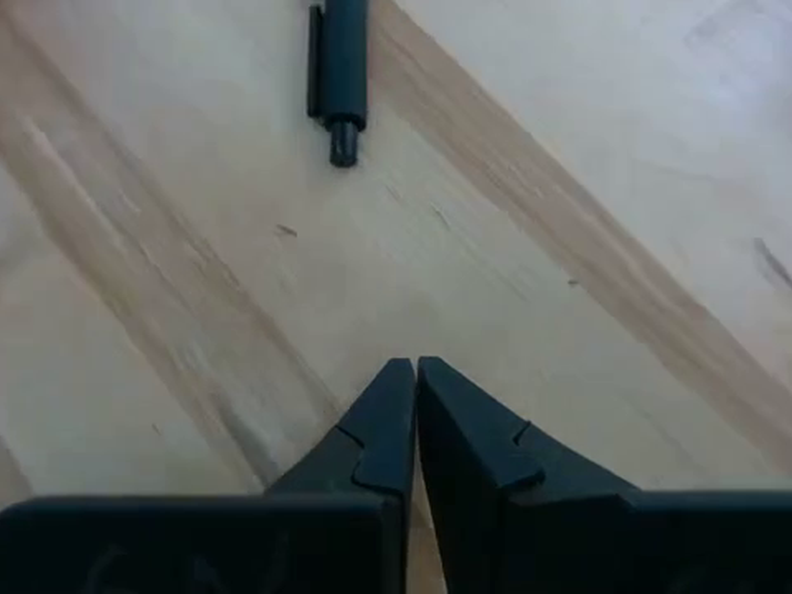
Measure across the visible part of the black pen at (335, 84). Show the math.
Actual span ~ 1.3 cm
Endpoints: (309, 84), (367, 84)
Span in the image = 367 - 309 = 58 px
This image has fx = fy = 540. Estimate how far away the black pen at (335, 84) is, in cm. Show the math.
Distance = focal length * actual span / span in the image = 540 * 1.3 / 58 = 12.1 cm
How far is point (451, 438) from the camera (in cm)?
8.0
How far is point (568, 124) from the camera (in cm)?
12.5
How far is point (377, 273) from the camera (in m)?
0.12
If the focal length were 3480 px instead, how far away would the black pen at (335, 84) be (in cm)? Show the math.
Distance = focal length * actual span / span in the image = 3480 * 1.3 / 58 = 78.0 cm
